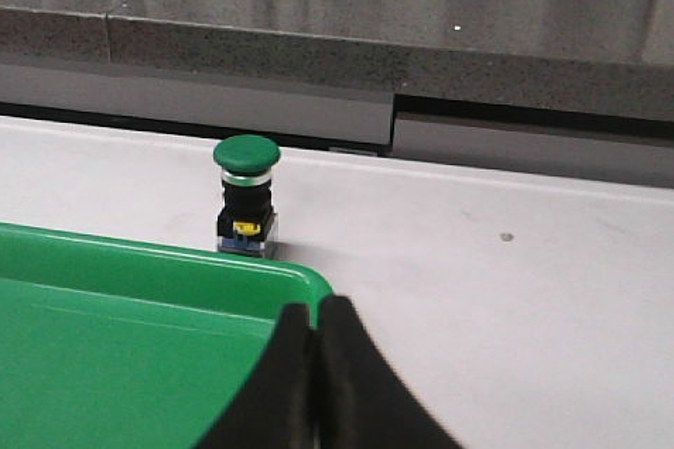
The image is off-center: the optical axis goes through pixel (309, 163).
Prompt: x, y, z in centimetres of the green button relative to the camera (x right, y down, z forward)?
Response: -3.5, -0.5, 39.1

